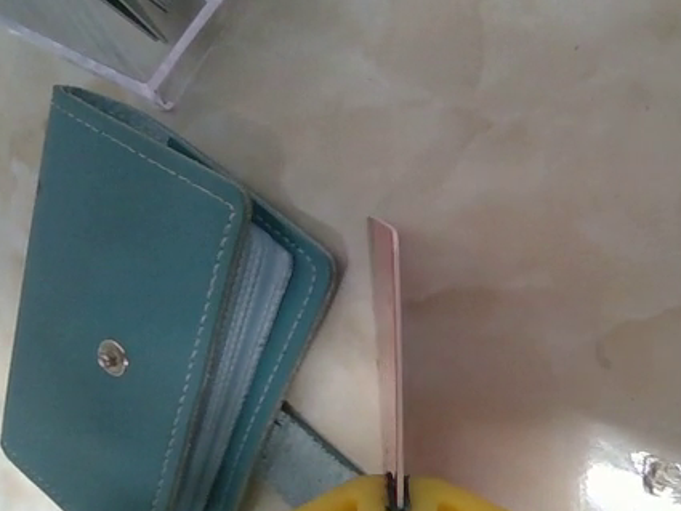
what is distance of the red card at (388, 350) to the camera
12.7 centimeters
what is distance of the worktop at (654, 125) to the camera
9.4 centimeters
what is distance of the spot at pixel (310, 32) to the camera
13.0 centimeters
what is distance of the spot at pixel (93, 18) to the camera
16.7 centimeters
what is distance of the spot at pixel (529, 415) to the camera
11.2 centimeters
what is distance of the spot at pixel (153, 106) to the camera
16.0 centimeters
